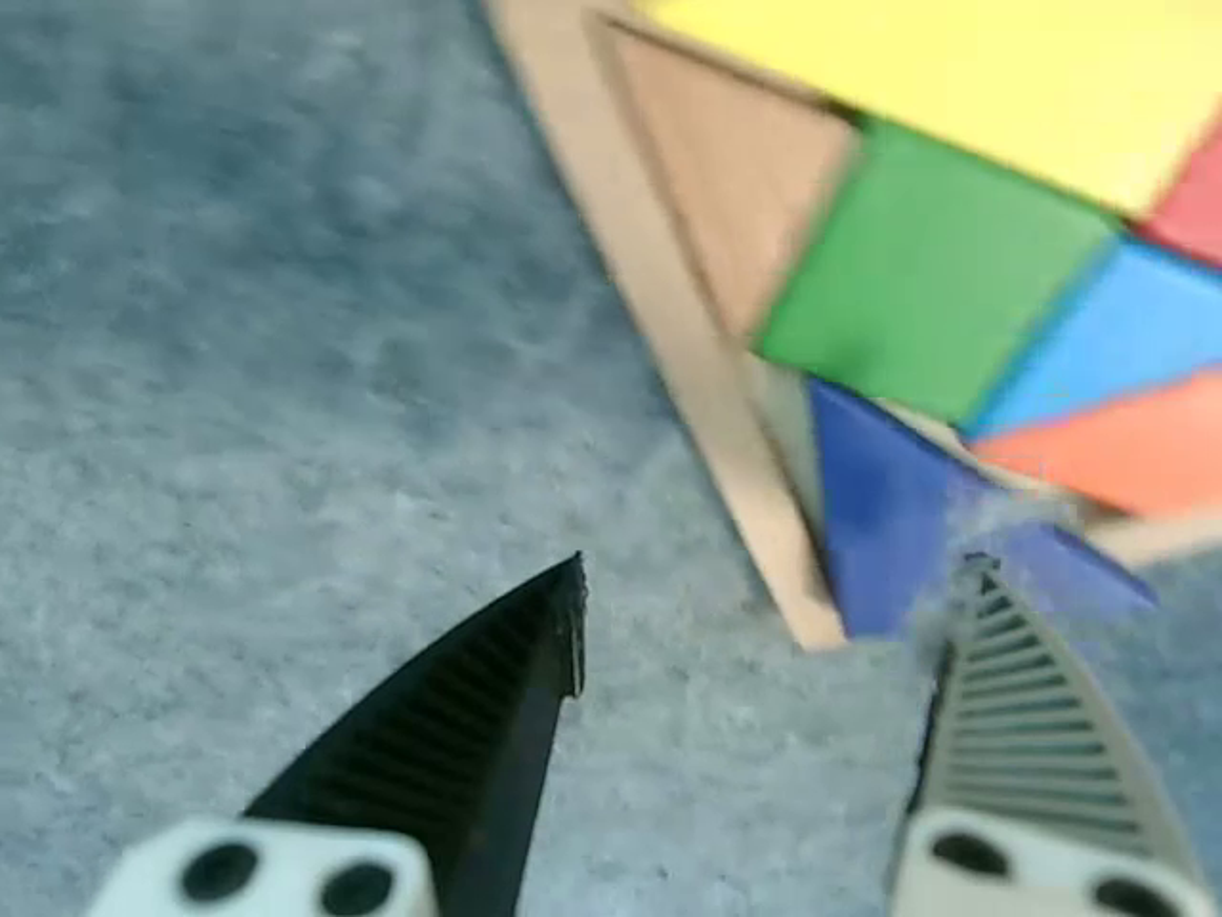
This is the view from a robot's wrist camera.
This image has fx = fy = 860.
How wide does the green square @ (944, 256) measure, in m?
The green square @ (944, 256) is approximately 0.032m in width.
